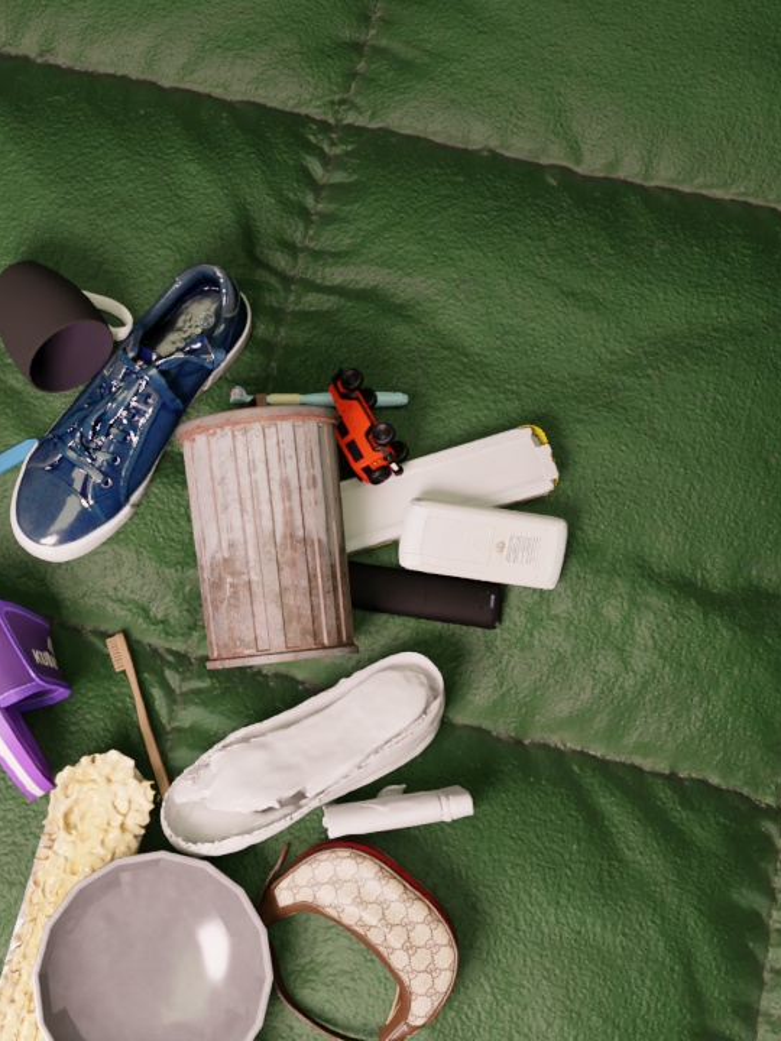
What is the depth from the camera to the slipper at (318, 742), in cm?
104.8
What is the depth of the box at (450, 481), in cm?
112.4
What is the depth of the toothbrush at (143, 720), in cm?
109.0
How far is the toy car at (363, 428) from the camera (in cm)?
110.4
